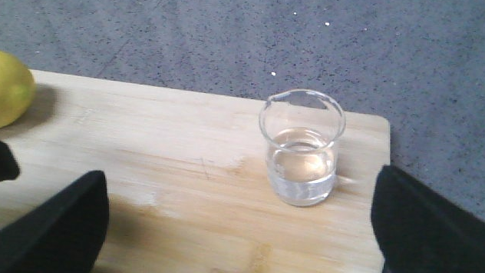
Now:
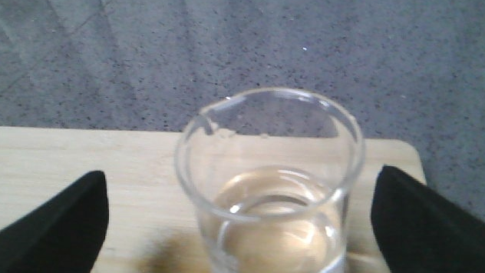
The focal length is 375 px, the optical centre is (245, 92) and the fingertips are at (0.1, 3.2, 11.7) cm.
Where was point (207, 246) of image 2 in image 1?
[268, 161]
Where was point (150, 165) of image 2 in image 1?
[227, 118]
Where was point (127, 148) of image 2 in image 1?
[212, 105]
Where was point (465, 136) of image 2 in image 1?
[428, 116]
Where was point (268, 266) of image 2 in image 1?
[296, 175]
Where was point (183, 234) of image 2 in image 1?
[249, 157]
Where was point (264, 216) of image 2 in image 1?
[297, 151]
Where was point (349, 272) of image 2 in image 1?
[336, 183]
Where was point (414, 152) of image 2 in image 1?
[387, 124]
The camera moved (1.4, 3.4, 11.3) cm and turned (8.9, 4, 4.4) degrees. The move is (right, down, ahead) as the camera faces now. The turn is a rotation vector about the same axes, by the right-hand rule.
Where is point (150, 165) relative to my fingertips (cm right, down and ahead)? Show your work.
Match in image 1: (227, 118)
Lens distortion: small
Corrected for the turn = (227, 118) rotated by (-8.9, -4, -4.4) degrees = (204, 180)
Parallax in x = 204 - 150 = 54 px
Pixels from centre = 204 - 245 = -41 px
Depth = (focal length * move right - pixels from centre * move ahead) / parallax = (375 * 1.4 - (-41) * 11.3) / 54 = (525 - (-463.3)) / 54 = 988.3 / 54 = 18.3 cm
Right of the camera = (x - centre x) * depth / focal length = (150 - 245) * 18.3 / 375 = -4.6 cm
Down from the camera = (y - centre y) * depth / focal length = (165 - 92) * 18.3 / 375 = 3.6 cm
Offset = (right, down, depth) - fingertips = (-4.6, 3.6, 18.3) - (0.1, 3.2, 11.7) = (-4.7, 0.4, 6.6) cm
Would the fingertips close on that exact spot? no
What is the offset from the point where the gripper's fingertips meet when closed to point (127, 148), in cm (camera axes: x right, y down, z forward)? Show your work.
Match in image 1: (212, 105)
Lens distortion: small
Corrected for the turn = (212, 105) rotated by (-8.9, -4, -4.4) degrees = (188, 168)
Parallax in x = 188 - 127 = 61 px
Pixels from centre = 188 - 245 = -57 px
Depth = (focal length * move right - pixels from centre * move ahead) / parallax = (375 * 1.4 - (-57) * 11.3) / 61 = (525 - (-644.1)) / 61 = 1169.1 / 61 = 19.2 cm
Right of the camera = (x - centre x) * depth / focal length = (127 - 245) * 19.2 / 375 = -6.0 cm
Down from the camera = (y - centre y) * depth / focal length = (148 - 92) * 19.2 / 375 = 2.9 cm
Offset = (right, down, depth) - fingertips = (-6.0, 2.9, 19.2) - (0.1, 3.2, 11.7) = (-6.1, -0.3, 7.5) cm
Would the fingertips close on that exact spot? no
